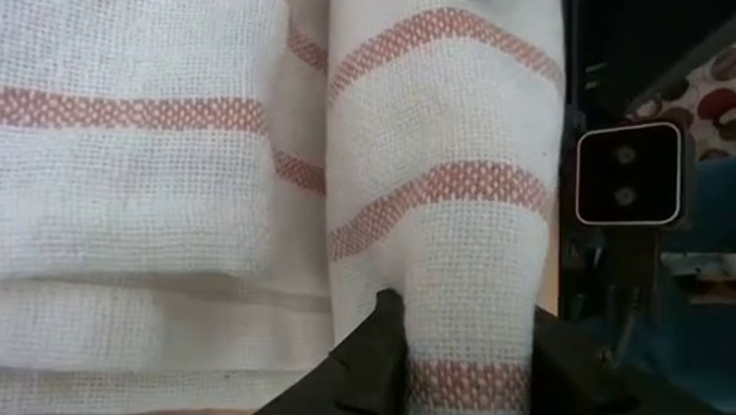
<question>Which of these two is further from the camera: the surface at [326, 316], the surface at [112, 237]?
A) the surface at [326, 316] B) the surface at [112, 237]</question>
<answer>A</answer>
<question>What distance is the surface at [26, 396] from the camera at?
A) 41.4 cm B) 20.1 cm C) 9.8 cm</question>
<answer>C</answer>
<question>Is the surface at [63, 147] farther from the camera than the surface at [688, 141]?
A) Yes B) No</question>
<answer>B</answer>
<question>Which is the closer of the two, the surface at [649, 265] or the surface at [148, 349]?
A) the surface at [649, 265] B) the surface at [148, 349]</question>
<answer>B</answer>
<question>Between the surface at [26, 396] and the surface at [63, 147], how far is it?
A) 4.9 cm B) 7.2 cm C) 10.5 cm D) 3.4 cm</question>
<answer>A</answer>
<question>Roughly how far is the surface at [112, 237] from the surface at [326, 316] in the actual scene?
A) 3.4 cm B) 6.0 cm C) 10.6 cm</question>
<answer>B</answer>
